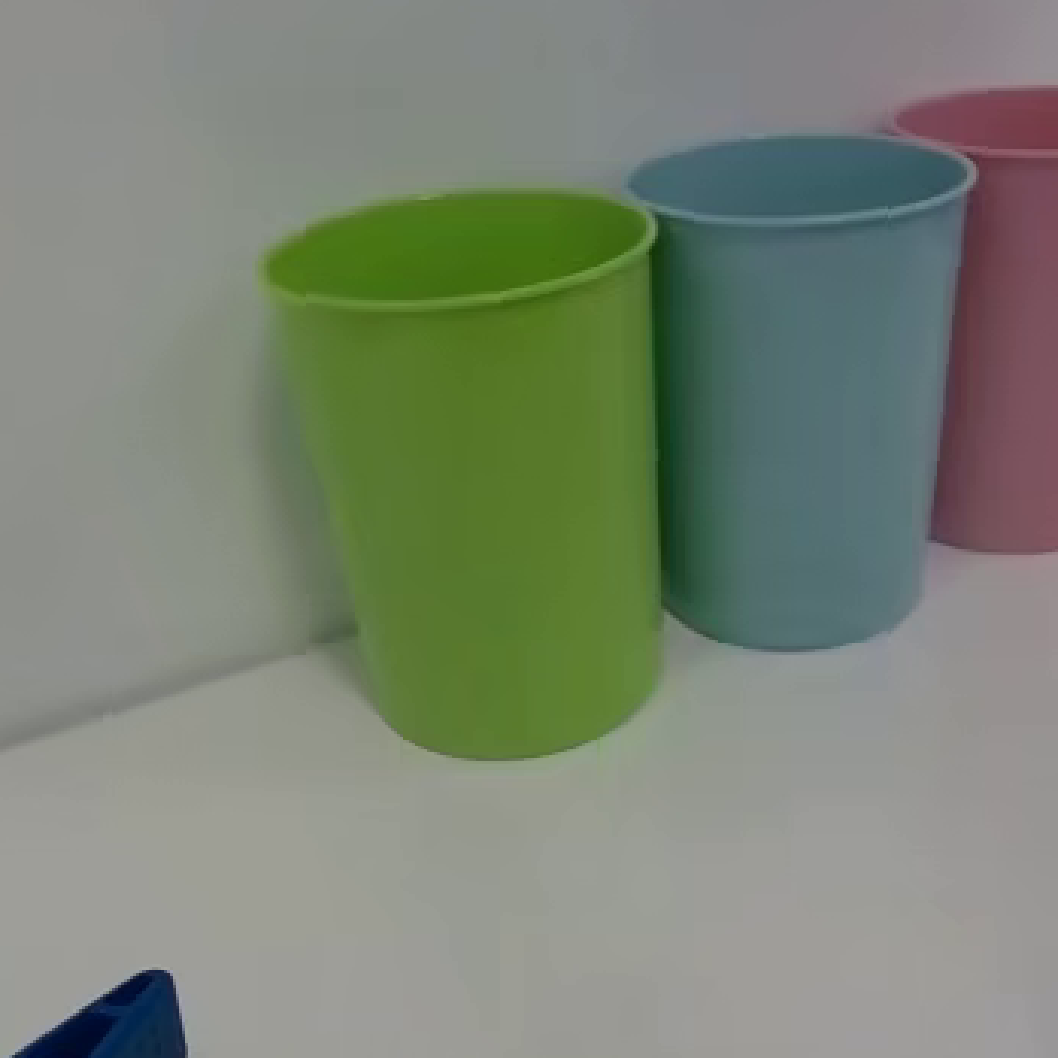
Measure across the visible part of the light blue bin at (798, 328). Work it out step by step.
True size ≈ 26.6 cm
Opposite edges: (801, 137), (801, 647)
Apparent size = 647 - 137 = 510 px
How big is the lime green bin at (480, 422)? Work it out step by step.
True size ≈ 26.4 cm
Opposite edges: (458, 195), (467, 756)
Apparent size = √((467 - 458)² + (756 - 195)²) = 561 px
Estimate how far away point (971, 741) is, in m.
0.554
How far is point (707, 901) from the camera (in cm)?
48.2
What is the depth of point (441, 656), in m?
0.533
